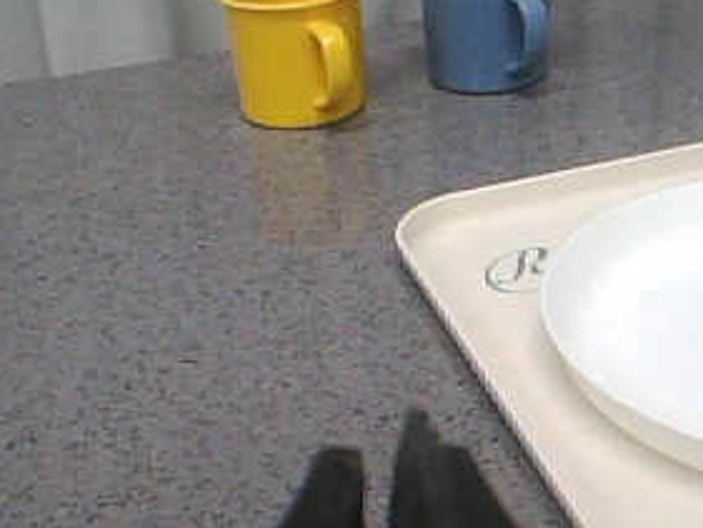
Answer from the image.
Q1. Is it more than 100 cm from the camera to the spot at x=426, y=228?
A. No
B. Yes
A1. A.

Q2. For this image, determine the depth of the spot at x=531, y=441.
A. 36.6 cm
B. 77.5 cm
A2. A.

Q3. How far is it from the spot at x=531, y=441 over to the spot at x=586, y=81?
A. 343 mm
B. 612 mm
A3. A.

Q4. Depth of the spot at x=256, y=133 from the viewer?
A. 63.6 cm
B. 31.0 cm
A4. A.

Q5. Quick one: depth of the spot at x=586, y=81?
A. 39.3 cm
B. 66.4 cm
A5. B.

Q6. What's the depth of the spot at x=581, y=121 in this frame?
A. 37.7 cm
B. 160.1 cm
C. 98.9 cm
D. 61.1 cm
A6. D.

